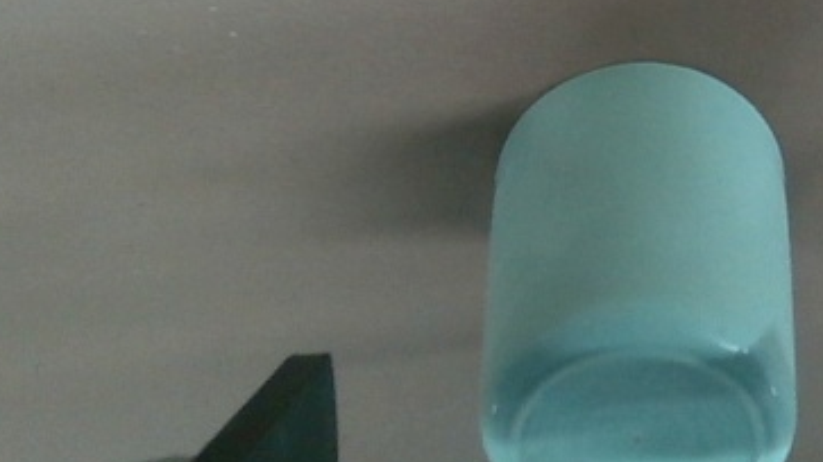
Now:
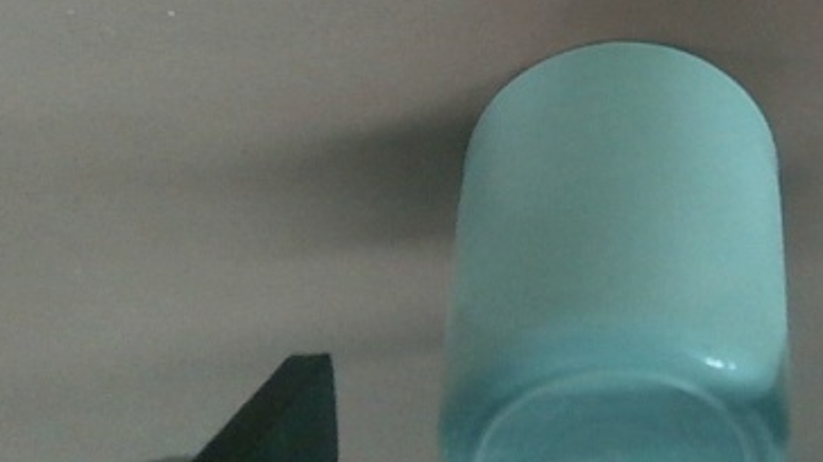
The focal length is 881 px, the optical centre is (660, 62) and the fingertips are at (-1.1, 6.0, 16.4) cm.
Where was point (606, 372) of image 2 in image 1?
[630, 355]
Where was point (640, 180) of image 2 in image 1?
[659, 186]
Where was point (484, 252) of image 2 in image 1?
[516, 249]
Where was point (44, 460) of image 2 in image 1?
[87, 444]
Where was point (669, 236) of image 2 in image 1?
[686, 236]
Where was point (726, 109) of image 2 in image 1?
[737, 124]
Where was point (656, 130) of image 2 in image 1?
[673, 142]
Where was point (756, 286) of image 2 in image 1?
[765, 280]
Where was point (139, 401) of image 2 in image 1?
[181, 387]
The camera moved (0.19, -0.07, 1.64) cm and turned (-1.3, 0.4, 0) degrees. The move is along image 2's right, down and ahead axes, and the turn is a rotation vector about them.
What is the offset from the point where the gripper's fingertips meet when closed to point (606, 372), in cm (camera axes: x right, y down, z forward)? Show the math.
Match in image 1: (630, 355)
Lens distortion: small
Without the rotation = (630, 355) rotated by (1.3, -0.4, 0) degrees = (624, 333)
Parallax in y = 333 - 372 = -39 px
Pixels from centre = 333 - 62 = 271 px
Depth = (focal length * move down - pixels from centre * move ahead) / parallax = (881 * (-0.07) - 271 * 1.64) / (-39) = (-61.67 - 444.44) / (-39) = -506.11 / (-39) = 13.0 cm
Right of the camera = (x - centre x) * depth / focal length = (606 - 660) * 13.0 / 881 = -0.8 cm
Down from the camera = (y - centre y) * depth / focal length = (372 - 62) * 13.0 / 881 = 4.6 cm
Offset = (right, down, depth) - fingertips = (-0.8, 4.6, 13.0) - (-1.1, 6.0, 16.4) = (0.3, -1.4, -3.4) cm
Between the fingers? maybe
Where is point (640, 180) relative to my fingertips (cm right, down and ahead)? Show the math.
Match in image 1: (659, 186)
Lens distortion: small
Without the rotation = (659, 186) rotated by (1.3, -0.4, 0) degrees = (653, 166)
Parallax in y = 166 - 180 = -14 px
Pixels from centre = 166 - 62 = 104 px
Depth = (focal length * move down - pixels from centre * move ahead) / parallax = (881 * (-0.07) - 104 * 1.64) / (-14) = (-61.67 - 170.56) / (-14) = -232.23 / (-14) = 16.6 cm
Right of the camera = (x - centre x) * depth / focal length = (640 - 660) * 16.6 / 881 = -0.4 cm
Down from the camera = (y - centre y) * depth / focal length = (180 - 62) * 16.6 / 881 = 2.2 cm
Offset = (right, down, depth) - fingertips = (-0.4, 2.2, 16.6) - (-1.1, 6.0, 16.4) = (0.7, -3.8, 0.2) cm
Between the fingers? no
